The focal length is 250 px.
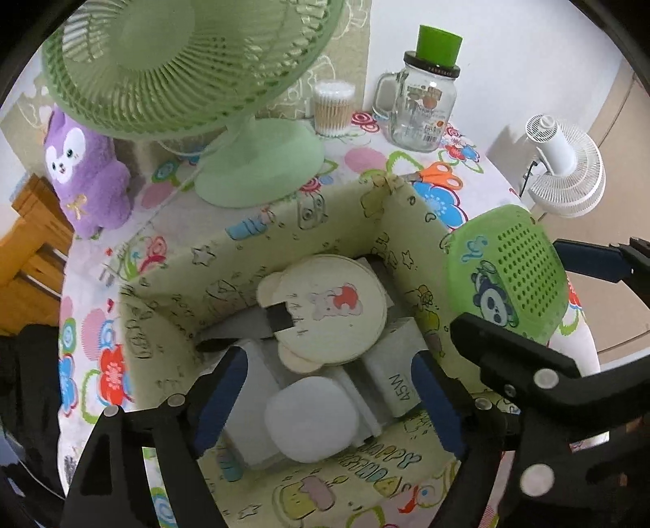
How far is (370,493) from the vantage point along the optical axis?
0.257ft

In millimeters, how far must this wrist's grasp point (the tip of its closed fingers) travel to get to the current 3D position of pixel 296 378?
38

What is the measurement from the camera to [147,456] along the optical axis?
0.147m

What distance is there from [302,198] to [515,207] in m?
0.124

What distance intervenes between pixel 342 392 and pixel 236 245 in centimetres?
10.3

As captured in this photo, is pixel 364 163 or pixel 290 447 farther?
pixel 364 163

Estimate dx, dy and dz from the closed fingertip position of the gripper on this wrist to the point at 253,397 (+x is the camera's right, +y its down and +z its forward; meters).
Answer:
(-0.048, 0.039, 0.015)

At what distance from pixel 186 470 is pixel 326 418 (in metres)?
0.094

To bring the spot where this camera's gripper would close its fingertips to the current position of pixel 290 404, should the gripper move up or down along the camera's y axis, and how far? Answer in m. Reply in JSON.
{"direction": "down", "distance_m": 0.034}

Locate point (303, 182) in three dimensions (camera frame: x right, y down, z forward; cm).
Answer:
(-2.8, -11.7, 27.0)

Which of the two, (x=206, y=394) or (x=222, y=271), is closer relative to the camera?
(x=206, y=394)

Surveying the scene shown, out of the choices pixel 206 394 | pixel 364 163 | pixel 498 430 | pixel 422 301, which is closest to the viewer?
pixel 498 430

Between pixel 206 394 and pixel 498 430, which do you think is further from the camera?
pixel 206 394

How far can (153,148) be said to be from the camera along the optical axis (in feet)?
0.903

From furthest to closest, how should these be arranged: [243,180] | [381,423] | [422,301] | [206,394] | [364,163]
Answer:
[364,163]
[243,180]
[422,301]
[381,423]
[206,394]

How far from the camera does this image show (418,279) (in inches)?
6.37

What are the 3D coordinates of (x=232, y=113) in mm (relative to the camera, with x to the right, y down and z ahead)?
(-73, -131, 148)

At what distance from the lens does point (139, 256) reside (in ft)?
0.767

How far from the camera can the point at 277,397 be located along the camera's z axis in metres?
0.131

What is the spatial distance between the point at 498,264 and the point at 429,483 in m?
0.101

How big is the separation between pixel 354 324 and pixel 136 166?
1.371ft

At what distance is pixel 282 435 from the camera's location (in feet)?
0.399

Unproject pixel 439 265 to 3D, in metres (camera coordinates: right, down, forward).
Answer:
(0.066, -0.011, 0.138)

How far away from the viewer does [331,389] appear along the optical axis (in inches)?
5.28

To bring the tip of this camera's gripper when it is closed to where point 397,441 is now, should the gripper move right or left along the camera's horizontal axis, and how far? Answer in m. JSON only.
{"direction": "right", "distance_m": 0.040}

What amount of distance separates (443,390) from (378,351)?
7.3 cm

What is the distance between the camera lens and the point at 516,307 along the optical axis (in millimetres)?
87
